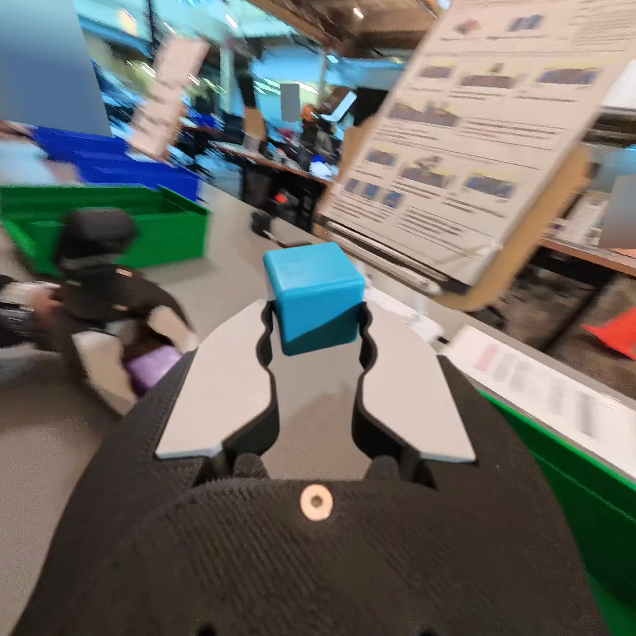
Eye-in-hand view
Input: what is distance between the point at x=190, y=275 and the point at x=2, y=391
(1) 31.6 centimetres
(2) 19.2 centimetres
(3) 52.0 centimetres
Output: (1)
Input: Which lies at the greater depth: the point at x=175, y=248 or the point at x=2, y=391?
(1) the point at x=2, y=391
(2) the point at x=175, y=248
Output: (2)
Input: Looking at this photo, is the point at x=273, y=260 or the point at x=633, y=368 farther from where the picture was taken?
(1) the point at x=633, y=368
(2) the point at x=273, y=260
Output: (1)
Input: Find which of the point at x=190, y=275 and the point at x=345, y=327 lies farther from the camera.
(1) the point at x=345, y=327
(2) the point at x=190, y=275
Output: (2)
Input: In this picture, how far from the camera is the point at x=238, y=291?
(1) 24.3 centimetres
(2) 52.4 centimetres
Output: (2)
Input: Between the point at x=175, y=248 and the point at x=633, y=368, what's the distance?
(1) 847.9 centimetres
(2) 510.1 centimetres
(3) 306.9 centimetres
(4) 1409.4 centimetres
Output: (3)
